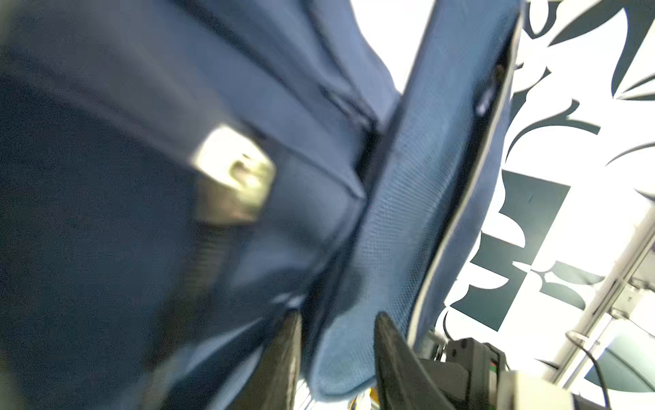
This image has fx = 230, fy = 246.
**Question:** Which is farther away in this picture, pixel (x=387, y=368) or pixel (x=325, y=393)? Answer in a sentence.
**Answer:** Between pixel (x=387, y=368) and pixel (x=325, y=393), the more distant from the lens is pixel (x=325, y=393).

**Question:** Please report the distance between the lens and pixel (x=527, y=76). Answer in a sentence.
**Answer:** The photo places pixel (x=527, y=76) at a depth of 51.1 centimeters.

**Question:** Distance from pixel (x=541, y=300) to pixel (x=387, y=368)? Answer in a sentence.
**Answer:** The real-world distance between pixel (x=387, y=368) and pixel (x=541, y=300) is approximately 75.1 centimeters.

